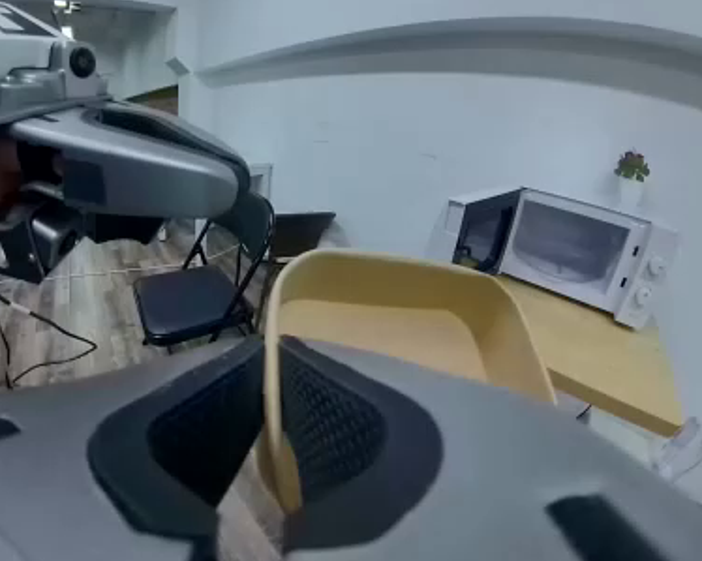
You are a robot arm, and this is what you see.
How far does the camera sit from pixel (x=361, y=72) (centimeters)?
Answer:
approx. 115.5 centimeters
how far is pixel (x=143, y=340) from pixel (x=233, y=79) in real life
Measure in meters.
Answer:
approx. 2.075 meters
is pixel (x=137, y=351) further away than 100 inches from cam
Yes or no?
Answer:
no
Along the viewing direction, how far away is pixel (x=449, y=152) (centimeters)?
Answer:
approx. 108.2 centimeters
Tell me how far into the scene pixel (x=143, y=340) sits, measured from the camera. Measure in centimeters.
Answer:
approx. 120.8 centimeters
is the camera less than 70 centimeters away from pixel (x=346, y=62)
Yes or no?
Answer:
no
